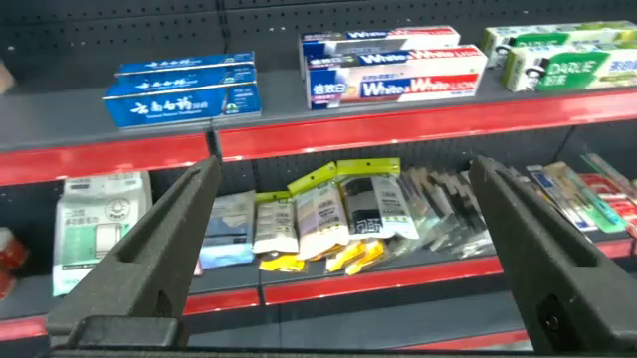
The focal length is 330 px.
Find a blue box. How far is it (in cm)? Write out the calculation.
Pixel: (157, 97)
Edges: (105, 103), (255, 87)
Size in the image = sqrt((255 - 105)^2 + (103 - 87)^2) = 151 px
Real size: about 17.7 cm
Distance = focal length * real size / size in the image = 330 * 17.7 / 151 = 38.7 cm
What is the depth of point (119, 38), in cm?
58.6
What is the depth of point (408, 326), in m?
0.948
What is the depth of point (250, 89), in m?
0.403
